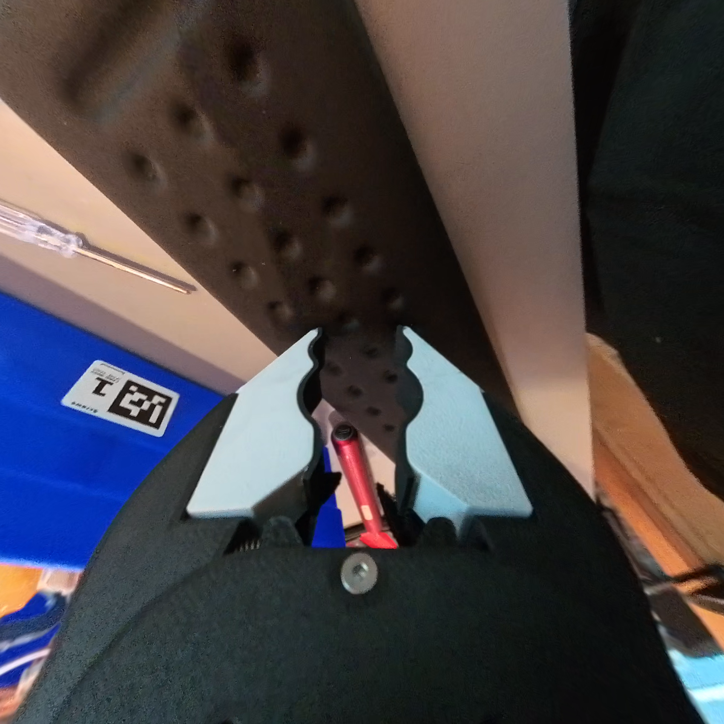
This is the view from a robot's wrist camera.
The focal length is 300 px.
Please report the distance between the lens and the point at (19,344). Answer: 12.6 centimetres or so.
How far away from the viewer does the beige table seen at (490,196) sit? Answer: Maybe 13.5 centimetres.
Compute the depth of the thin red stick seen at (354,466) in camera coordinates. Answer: Maybe 22.9 centimetres.
